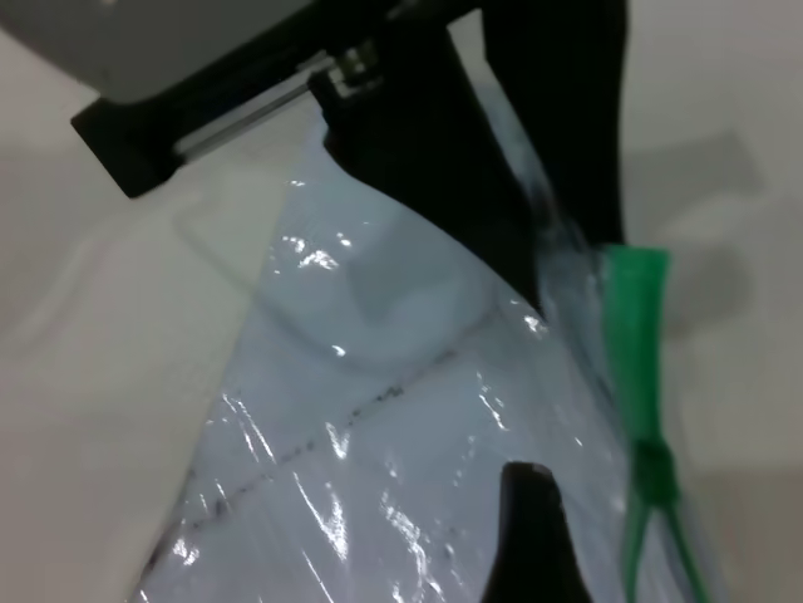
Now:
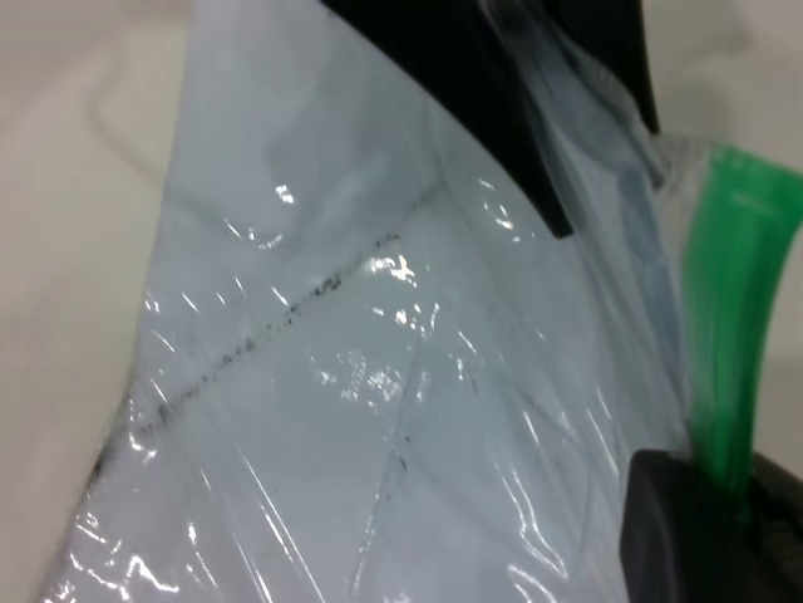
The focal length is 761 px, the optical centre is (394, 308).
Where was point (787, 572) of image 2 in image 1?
on the gripper
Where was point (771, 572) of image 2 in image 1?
on the gripper
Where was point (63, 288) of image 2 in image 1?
[164, 395]
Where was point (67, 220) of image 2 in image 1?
[173, 335]
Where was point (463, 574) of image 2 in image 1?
out of view
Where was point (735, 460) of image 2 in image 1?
on the gripper
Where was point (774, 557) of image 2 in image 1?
on the gripper
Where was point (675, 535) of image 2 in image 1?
on the gripper
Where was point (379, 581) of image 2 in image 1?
out of view
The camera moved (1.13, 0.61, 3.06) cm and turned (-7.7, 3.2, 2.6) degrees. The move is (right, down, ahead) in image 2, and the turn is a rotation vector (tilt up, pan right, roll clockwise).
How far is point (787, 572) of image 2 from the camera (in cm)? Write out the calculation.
In image 1: it moves with the camera, so can't triangulate
Depth by eye ≈ 9.4 cm
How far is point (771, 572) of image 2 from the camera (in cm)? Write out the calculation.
In image 1: it moves with the camera, so can't triangulate
Depth by eye ≈ 9.2 cm
